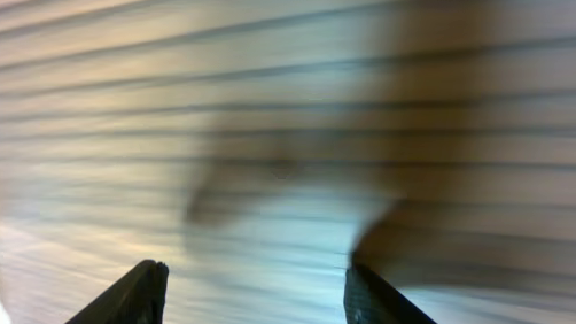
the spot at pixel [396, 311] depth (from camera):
70 mm
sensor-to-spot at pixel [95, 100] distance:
99 mm
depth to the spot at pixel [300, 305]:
109 mm
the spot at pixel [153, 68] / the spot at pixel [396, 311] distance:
76 mm
